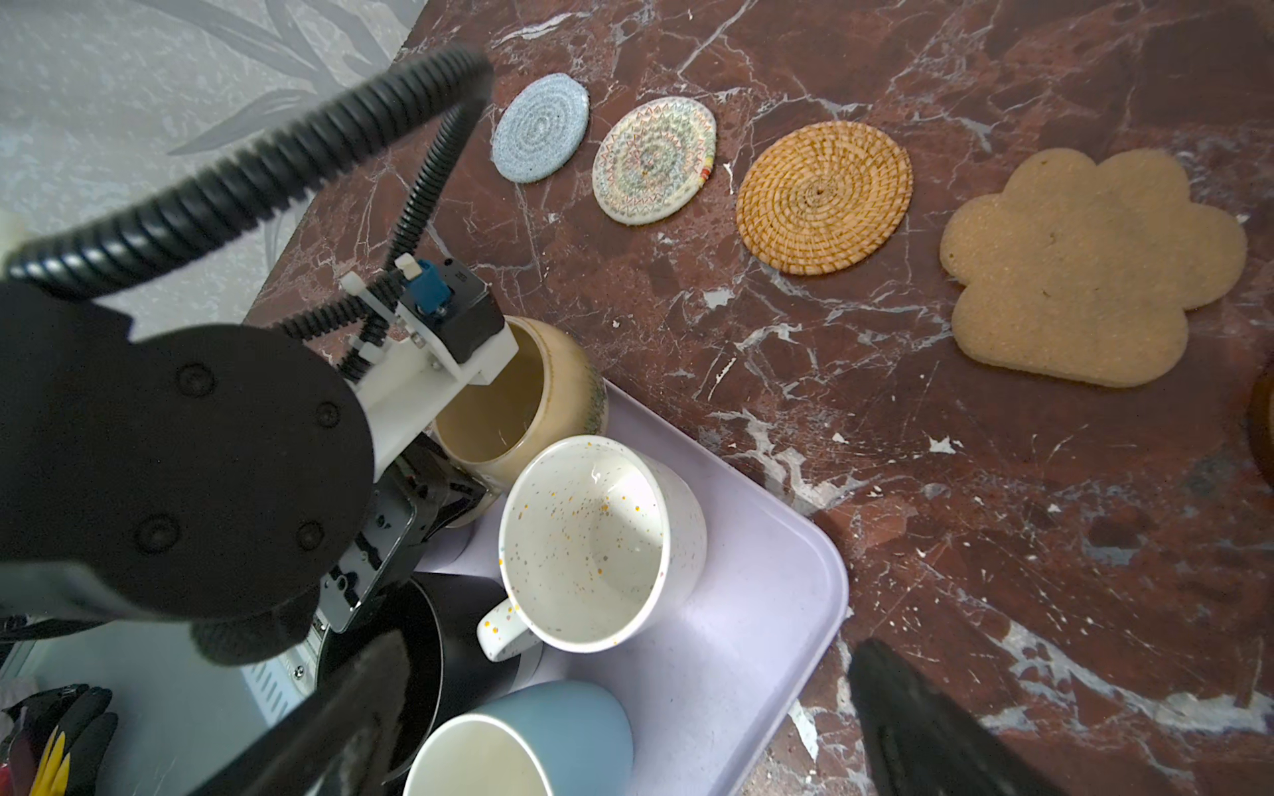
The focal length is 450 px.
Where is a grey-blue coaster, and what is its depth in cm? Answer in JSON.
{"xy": [541, 125], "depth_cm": 42.2}
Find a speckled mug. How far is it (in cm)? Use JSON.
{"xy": [604, 532], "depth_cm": 29.8}
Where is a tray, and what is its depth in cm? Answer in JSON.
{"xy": [710, 675], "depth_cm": 25.6}
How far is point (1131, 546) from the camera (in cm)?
20.5
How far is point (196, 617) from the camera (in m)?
0.084
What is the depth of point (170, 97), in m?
0.488
